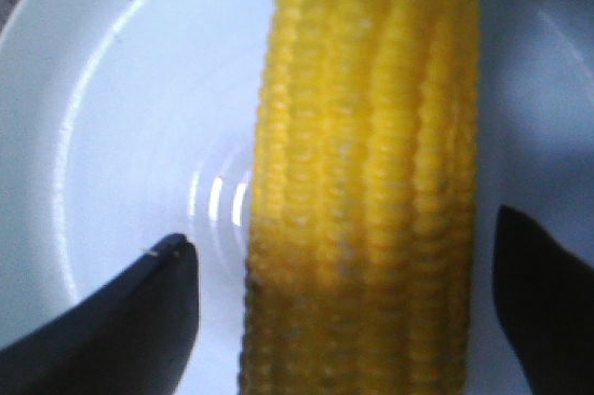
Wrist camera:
The gripper should point straight at the plate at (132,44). How far must it move in each in-plane direction? Tell me briefly. -> Just 0.061m left and 0.039m up.
I'm trying to aim at the corn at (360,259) — tell me the sideways and up/down shift. Tell me briefly. -> I'd say 0.001m right and 0.015m up.
How far past the fingertips, in the pointing direction, is the plate? Tell me briefly. -> Approx. 0.049m.
How far does the camera sit from the corn? Tell me briefly. -> 0.095m, roughly.
